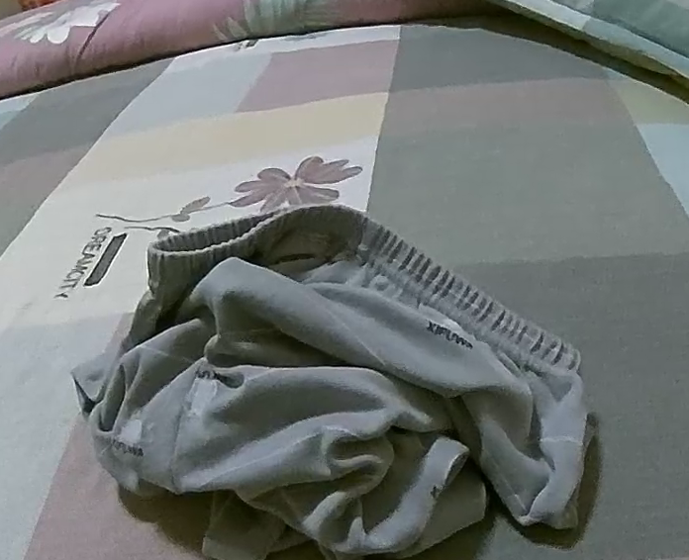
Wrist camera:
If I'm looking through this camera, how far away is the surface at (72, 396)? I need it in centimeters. It's roughly 45.2 centimeters from the lens.
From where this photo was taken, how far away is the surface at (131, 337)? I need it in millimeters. 344 millimeters.
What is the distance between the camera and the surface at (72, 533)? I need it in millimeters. 358 millimeters or so.
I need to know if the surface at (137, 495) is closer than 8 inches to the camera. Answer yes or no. No.
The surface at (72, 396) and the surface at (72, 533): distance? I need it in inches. roughly 4.5 inches
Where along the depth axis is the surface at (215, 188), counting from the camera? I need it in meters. 0.668 meters.
